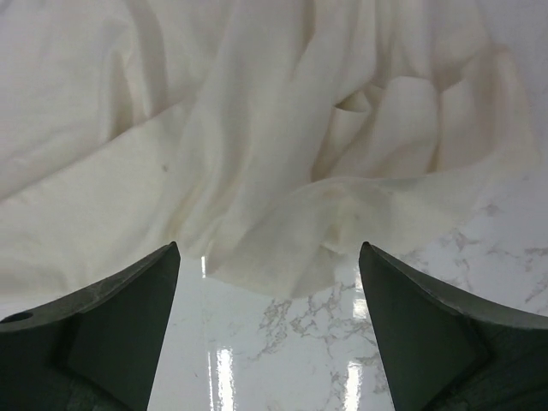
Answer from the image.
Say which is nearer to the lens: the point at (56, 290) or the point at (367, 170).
the point at (367, 170)

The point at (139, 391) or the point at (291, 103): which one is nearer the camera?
the point at (139, 391)

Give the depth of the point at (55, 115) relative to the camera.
25.5 centimeters

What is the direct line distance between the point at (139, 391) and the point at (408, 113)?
20.0 centimeters

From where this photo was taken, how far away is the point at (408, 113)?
20.7 centimeters

